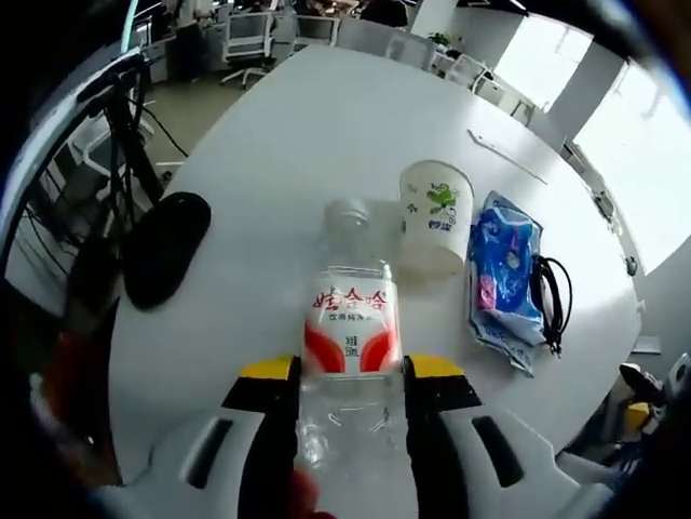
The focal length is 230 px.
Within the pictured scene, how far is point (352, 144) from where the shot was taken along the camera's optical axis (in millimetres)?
254

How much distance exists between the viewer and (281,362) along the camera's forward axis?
0.098 meters

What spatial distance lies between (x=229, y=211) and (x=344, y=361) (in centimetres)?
15.6

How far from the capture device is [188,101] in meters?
1.500

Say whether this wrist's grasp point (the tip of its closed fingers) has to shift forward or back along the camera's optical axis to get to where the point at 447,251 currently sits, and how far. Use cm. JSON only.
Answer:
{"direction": "forward", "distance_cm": 2.0}

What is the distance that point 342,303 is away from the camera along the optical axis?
0.343ft

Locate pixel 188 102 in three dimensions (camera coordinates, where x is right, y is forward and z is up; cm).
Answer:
(-171.3, 148.9, 162.3)

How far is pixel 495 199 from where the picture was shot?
0.800ft

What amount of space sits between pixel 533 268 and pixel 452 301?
0.372 ft

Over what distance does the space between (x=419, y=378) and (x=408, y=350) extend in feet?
0.244

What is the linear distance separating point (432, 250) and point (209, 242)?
0.168 m

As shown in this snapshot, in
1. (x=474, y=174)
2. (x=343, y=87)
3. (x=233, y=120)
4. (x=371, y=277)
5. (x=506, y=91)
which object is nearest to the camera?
(x=371, y=277)

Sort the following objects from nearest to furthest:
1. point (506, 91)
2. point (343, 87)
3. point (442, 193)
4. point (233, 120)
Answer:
point (442, 193) → point (233, 120) → point (343, 87) → point (506, 91)

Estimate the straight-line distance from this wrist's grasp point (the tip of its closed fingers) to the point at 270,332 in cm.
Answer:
5.4

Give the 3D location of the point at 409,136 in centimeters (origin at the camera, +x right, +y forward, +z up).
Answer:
(8.6, 30.0, 18.0)

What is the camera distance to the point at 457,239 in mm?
146

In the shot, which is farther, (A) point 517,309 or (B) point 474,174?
(B) point 474,174

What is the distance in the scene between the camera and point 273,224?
178 millimetres

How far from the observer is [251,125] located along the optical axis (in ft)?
0.778

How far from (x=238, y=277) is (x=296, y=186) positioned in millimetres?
101

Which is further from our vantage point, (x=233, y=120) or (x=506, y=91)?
(x=506, y=91)

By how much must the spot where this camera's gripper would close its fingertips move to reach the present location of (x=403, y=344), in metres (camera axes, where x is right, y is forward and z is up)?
(0.040, 0.031, -0.013)

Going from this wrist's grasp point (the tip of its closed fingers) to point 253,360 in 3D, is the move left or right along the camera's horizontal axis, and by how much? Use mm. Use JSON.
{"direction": "left", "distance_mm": 62}

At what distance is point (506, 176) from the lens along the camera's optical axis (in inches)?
13.26

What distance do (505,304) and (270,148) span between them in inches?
11.09

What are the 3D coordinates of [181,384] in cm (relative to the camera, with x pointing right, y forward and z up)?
(-11.6, 10.4, -8.6)

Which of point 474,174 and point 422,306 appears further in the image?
point 474,174
